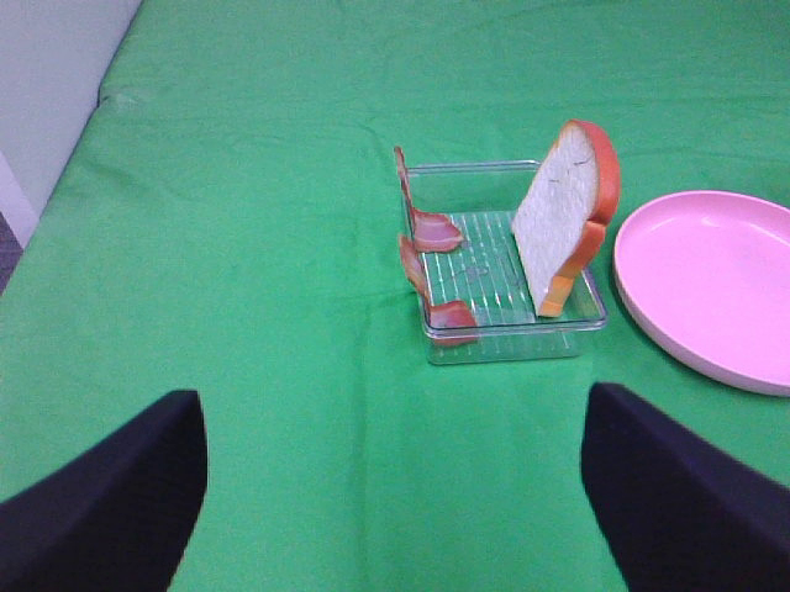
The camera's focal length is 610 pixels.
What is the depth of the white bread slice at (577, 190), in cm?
48.4
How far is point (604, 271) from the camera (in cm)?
53.3
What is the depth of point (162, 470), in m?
0.099
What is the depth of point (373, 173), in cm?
62.4
